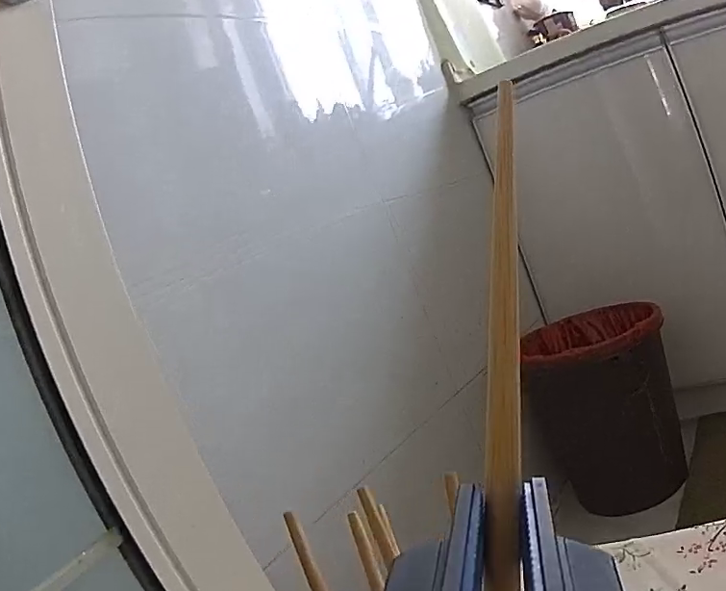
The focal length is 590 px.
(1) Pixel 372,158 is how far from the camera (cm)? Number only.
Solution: 85
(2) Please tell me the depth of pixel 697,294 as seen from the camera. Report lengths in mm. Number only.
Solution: 933
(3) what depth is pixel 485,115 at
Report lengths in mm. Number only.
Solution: 1090
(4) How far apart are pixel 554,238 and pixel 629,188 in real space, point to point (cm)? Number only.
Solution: 18
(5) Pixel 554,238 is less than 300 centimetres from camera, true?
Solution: yes
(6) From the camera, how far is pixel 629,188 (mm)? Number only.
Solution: 960
